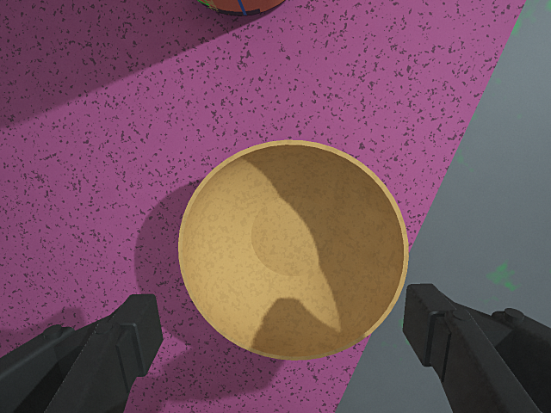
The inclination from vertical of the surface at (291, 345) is 11°.
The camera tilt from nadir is 11°.
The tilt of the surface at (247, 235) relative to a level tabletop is 27°.
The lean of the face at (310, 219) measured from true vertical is 90°.
